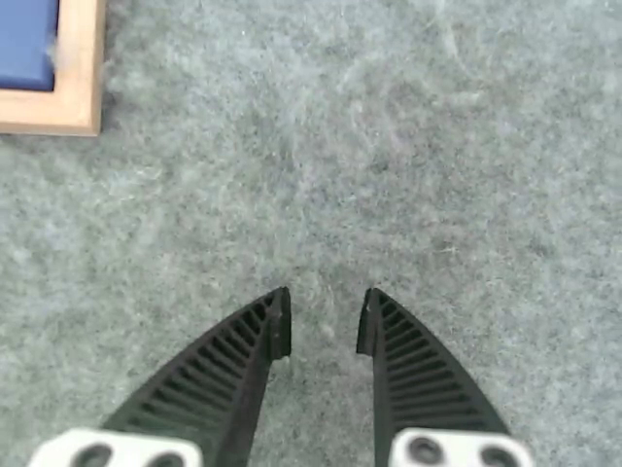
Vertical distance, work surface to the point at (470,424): 6.3 centimeters.
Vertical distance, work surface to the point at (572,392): 0.0 centimeters.
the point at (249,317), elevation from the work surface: 2.4 centimeters.
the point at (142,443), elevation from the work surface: 6.4 centimeters.
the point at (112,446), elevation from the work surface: 6.4 centimeters.
